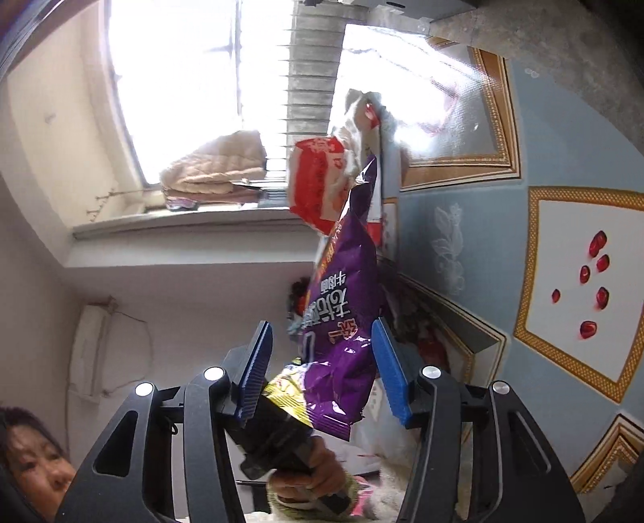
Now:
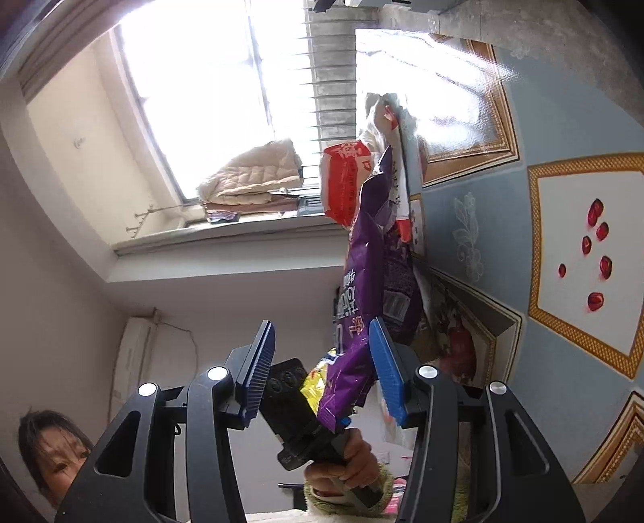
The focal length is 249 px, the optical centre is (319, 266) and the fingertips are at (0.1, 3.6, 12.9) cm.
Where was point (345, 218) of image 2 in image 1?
[310, 215]
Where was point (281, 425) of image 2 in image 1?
[243, 435]
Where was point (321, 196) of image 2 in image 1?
[286, 190]
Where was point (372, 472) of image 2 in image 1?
[338, 480]
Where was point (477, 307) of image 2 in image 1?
[454, 321]
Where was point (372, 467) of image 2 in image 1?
[338, 476]
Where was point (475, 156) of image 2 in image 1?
[467, 167]
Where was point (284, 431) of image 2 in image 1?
[246, 442]
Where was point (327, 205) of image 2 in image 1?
[293, 200]
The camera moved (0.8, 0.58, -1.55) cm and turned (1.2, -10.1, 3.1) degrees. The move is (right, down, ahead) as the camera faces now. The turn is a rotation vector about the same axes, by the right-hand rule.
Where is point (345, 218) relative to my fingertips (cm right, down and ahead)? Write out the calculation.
In image 1: (310, 215)
Lens distortion: small
Corrected for the turn = (310, 215) rotated by (-1.2, 10.1, -3.1) degrees = (351, 219)
Parallax in x = 351 - 345 = 6 px, too small to triangulate
Depth ≈ 36.9 cm
Right of the camera ≈ 4.0 cm
Down from the camera ≈ -7.2 cm
From the fingertips = (right, down, depth) - fingertips = (4.0, -7.2, 36.9) - (0.1, 3.6, 12.9) = (3.9, -10.8, 24.0) cm
Would closing now pinch that exact spot? no
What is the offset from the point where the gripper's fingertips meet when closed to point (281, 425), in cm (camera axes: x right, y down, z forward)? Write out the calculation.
In image 1: (243, 435)
Lens distortion: too large to triangulate
Depth ≈ 20.2 cm
Right of the camera ≈ -3.6 cm
Down from the camera ≈ 15.3 cm
From the fingertips = (right, down, depth) - fingertips = (-3.6, 15.3, 20.2) - (0.1, 3.6, 12.9) = (-3.7, 11.7, 7.3) cm
Would closing now pinch that exact spot? no
